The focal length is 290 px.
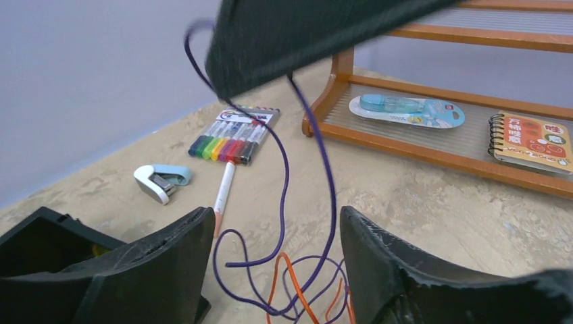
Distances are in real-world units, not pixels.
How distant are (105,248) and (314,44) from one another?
0.251m

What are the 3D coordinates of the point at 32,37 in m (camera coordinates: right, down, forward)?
(-0.312, -0.153, 0.347)

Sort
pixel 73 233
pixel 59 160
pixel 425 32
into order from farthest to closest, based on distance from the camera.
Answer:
1. pixel 59 160
2. pixel 425 32
3. pixel 73 233

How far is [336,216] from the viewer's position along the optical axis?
32.7 centimetres

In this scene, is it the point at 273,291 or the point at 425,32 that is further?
the point at 425,32

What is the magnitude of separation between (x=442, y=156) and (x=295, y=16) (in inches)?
13.70

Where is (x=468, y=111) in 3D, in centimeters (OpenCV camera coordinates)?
(27.4, -8.3, 44.3)

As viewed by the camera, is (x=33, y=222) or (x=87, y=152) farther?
(x=87, y=152)

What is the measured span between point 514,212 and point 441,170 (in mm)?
90

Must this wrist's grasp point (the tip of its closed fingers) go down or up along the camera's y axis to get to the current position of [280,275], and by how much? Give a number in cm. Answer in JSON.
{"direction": "down", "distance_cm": 8.4}

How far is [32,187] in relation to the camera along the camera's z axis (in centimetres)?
40.9

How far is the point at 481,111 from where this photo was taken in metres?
0.440

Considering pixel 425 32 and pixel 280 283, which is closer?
pixel 280 283

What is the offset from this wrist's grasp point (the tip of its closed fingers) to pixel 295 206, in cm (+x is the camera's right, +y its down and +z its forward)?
(1.3, 2.5, 20.2)

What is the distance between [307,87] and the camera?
573 mm

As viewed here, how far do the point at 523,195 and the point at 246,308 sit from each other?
334 millimetres

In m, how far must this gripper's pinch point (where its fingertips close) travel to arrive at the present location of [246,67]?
0.086

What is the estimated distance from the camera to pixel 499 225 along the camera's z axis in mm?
308

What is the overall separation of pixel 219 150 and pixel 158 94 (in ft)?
0.552

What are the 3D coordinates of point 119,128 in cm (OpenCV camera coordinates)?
(-27.7, -5.8, 46.5)

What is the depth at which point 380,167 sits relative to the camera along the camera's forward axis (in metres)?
0.388

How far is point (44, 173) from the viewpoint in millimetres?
416

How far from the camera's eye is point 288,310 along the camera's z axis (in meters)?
0.260

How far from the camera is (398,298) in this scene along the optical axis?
0.244 ft

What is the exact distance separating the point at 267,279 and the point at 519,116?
406 millimetres

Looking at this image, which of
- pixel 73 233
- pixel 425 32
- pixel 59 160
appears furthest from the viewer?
pixel 59 160

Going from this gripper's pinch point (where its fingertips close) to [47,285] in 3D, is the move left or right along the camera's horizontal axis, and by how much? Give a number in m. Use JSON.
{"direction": "left", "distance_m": 0.033}
